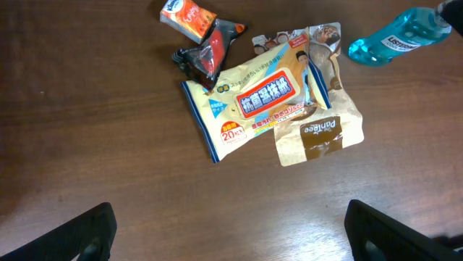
From the camera's view, which way should the blue mouthwash bottle seen at [418, 29] be slid if it is meant to get closer to the packet seen at [190, 19] sideways: left or right?
[A] left [B] right
Answer: [A]
Of the two sideways gaps around the blue mouthwash bottle seen at [418, 29], is the gap to the left border the larger one?
[A] yes [B] no
Answer: [A]
